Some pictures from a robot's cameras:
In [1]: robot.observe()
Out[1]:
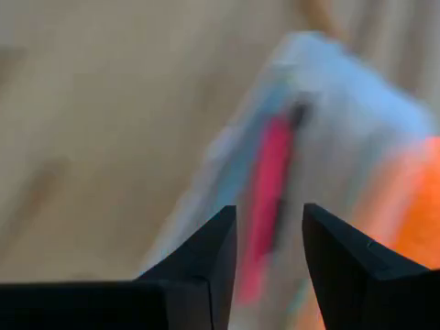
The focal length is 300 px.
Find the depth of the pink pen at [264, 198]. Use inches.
8.7 inches
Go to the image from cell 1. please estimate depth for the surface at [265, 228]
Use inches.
8.6 inches
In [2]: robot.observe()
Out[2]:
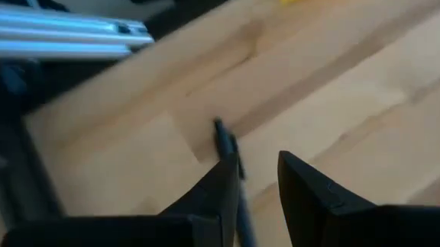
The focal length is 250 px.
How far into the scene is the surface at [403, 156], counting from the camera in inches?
5.7 inches
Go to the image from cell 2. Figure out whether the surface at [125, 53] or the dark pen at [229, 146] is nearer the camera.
The dark pen at [229, 146]
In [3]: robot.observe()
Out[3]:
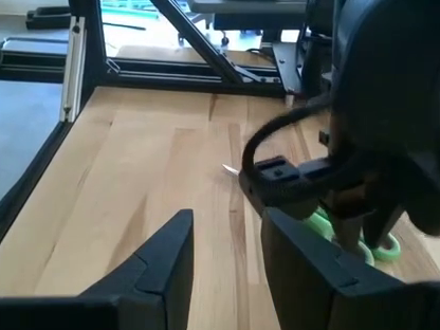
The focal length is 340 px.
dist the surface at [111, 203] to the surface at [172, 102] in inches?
8.7 inches
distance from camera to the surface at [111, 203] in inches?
13.6 inches
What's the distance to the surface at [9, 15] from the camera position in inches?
119.6 inches
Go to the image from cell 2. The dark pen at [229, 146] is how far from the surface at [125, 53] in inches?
4.0 inches
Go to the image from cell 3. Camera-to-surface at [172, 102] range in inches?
20.3 inches
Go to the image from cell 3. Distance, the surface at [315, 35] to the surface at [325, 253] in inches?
19.4 inches
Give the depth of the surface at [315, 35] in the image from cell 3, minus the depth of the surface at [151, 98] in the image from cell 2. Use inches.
13.2 inches
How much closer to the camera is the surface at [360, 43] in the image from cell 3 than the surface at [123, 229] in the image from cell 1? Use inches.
2.9 inches
